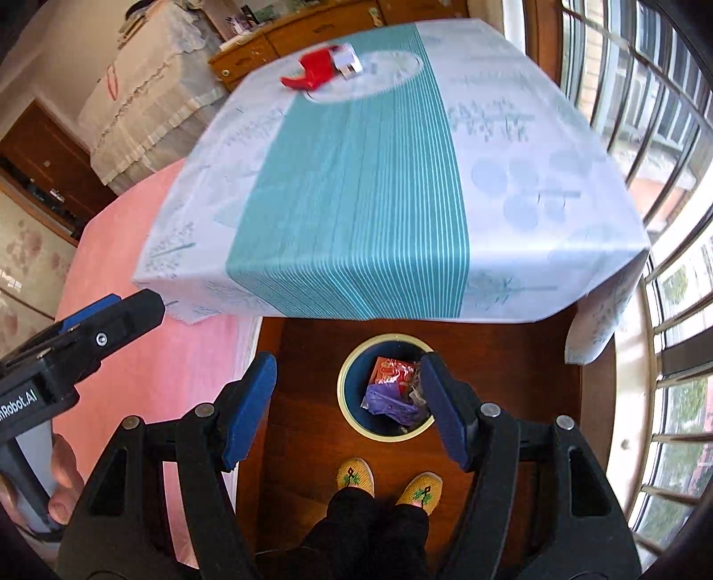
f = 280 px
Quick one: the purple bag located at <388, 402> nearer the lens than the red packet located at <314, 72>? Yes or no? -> No
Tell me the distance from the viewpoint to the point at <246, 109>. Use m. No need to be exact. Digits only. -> 0.48
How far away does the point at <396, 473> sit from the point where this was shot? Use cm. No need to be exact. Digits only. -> 66
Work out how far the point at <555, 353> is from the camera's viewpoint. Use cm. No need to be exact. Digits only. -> 63
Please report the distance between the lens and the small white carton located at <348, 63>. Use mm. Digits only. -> 357
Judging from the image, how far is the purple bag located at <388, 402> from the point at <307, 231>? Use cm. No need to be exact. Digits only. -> 53
